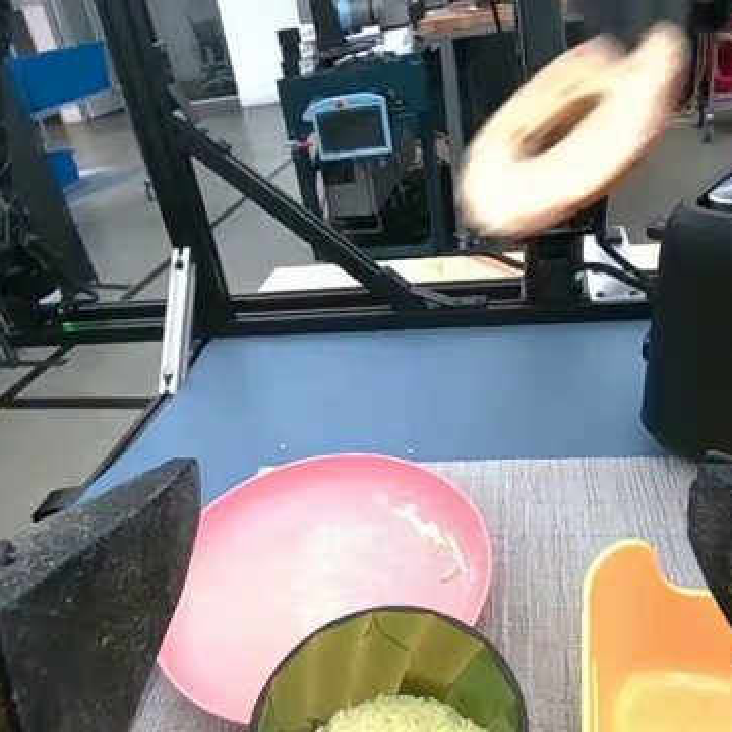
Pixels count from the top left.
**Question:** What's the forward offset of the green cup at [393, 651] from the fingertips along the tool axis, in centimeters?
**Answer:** 9.6 cm

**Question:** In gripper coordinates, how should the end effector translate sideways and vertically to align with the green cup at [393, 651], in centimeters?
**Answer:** Left by 0.4 cm; down by 12.8 cm

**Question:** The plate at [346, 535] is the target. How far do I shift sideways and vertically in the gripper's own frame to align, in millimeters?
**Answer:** Left by 29 mm; down by 189 mm

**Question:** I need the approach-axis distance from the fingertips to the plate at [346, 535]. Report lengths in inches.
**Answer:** 10.1 in

